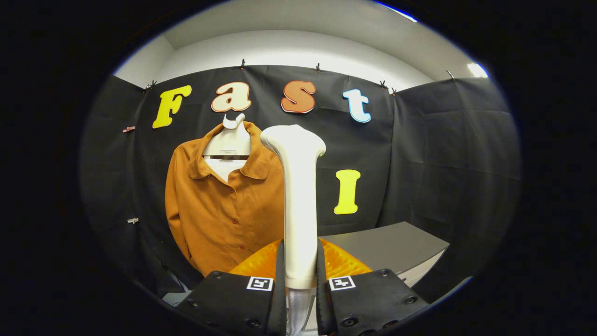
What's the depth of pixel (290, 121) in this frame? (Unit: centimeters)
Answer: 79.1 centimeters
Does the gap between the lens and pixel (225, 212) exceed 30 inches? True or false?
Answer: False
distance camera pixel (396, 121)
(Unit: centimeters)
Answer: 90.8 centimeters
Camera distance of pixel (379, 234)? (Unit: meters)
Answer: 0.527 meters
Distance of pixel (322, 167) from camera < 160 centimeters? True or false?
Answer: True
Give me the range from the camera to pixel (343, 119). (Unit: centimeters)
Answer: 83.2 centimeters
